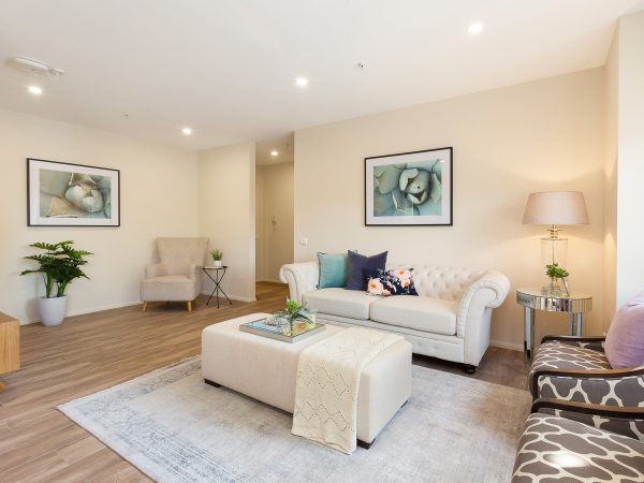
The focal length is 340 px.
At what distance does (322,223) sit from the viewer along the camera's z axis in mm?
4801

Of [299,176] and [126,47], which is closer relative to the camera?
[126,47]

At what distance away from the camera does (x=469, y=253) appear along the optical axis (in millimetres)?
3717

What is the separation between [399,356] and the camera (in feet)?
7.16

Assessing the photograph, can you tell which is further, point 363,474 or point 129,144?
point 129,144

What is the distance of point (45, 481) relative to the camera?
162cm

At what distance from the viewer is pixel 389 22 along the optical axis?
2420 mm

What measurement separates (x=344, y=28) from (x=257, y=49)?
0.74m

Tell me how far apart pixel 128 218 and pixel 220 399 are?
13.2 ft

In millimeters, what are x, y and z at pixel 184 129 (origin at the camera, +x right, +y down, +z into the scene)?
(-1984, -1613, 4945)

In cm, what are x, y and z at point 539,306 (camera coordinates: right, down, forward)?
(171, 51, 271)

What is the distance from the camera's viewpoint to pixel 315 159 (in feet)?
15.8

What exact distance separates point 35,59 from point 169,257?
3.18 metres

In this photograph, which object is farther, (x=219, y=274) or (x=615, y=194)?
(x=219, y=274)

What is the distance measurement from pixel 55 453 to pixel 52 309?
10.00ft

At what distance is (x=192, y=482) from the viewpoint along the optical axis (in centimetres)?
161

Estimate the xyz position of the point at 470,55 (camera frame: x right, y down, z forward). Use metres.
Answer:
(1.24, -1.56, 2.88)

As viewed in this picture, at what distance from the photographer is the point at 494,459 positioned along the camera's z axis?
5.83 feet

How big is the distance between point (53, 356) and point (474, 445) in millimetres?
3601

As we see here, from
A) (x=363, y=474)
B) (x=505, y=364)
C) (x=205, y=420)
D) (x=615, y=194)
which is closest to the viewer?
(x=363, y=474)

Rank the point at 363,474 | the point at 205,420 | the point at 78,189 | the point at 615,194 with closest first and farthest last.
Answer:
the point at 363,474 < the point at 205,420 < the point at 615,194 < the point at 78,189

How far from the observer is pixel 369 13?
7.63ft

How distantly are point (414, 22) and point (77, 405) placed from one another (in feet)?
11.5
